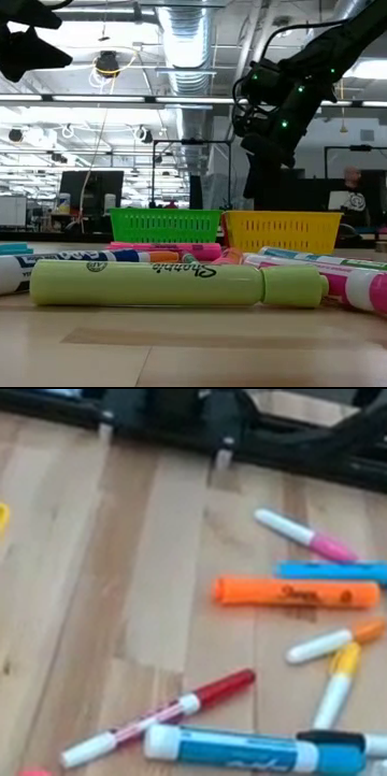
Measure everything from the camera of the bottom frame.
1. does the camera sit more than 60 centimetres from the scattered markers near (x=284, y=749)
No.
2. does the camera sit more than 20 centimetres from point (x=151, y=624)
Yes.
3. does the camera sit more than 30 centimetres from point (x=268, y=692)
Yes.
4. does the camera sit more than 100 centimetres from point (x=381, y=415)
No.
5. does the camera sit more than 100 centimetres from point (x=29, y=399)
No.
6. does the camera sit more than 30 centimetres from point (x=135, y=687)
Yes.
